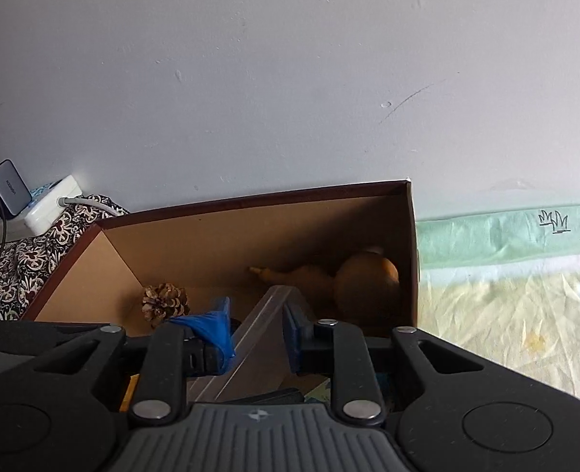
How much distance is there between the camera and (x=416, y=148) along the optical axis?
272mm

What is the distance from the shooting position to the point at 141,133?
32.8cm

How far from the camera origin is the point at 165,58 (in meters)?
0.271

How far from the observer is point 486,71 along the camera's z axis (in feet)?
0.708

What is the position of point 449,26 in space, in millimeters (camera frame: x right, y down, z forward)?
(117, -145, 204)

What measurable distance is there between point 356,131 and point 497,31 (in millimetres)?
141

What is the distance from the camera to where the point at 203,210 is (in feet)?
1.015

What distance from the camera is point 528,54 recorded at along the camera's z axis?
0.642ft

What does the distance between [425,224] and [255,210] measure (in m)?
0.147

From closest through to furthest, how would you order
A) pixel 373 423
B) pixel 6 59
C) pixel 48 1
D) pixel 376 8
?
pixel 373 423 → pixel 376 8 → pixel 48 1 → pixel 6 59

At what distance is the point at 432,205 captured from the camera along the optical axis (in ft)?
0.987

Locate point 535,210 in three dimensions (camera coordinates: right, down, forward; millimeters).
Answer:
(216, -19, 260)

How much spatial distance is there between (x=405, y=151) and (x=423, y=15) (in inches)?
4.36

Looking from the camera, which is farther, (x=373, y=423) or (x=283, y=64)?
(x=283, y=64)

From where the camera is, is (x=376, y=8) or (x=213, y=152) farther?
(x=213, y=152)

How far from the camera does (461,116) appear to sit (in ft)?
0.801

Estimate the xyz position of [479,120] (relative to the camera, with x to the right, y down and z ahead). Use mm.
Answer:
(150, -87, 241)

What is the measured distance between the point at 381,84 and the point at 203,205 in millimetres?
180

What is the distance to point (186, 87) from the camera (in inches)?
11.24

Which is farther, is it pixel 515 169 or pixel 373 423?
pixel 515 169

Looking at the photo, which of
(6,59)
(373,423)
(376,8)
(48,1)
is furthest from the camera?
(6,59)

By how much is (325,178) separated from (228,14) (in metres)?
0.161

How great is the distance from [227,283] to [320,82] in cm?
21.7
